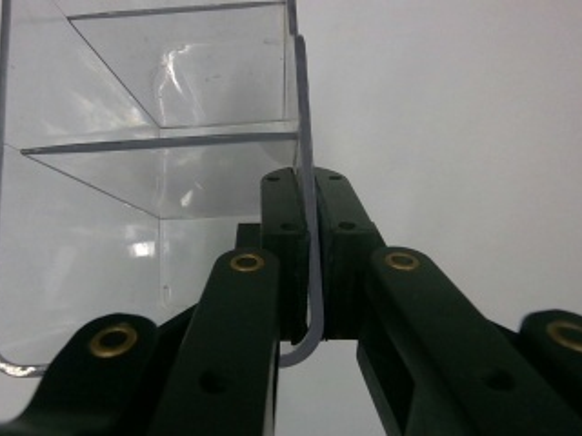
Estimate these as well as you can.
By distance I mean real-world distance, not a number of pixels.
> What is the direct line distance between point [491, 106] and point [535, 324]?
~186 mm
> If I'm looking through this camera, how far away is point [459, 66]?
~224 mm
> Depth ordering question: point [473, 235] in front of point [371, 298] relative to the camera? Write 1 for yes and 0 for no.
0
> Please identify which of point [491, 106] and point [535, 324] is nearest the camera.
Point [535, 324]
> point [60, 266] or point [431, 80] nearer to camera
Point [60, 266]
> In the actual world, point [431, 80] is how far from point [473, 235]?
~89 mm
